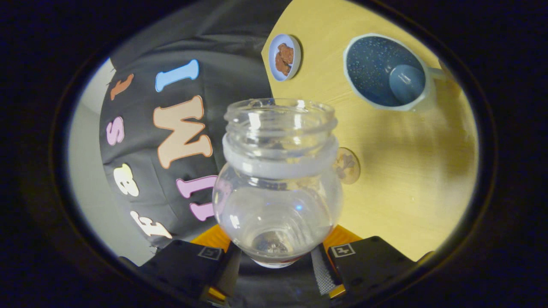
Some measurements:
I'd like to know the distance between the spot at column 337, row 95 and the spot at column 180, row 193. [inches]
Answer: 31.8 inches
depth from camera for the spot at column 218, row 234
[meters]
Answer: 0.091 meters
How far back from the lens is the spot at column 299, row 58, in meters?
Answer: 0.260 meters
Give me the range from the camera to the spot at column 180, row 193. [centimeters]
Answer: 59.2 centimeters
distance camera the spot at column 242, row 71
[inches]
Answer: 23.0 inches
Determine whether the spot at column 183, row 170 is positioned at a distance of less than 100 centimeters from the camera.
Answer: yes
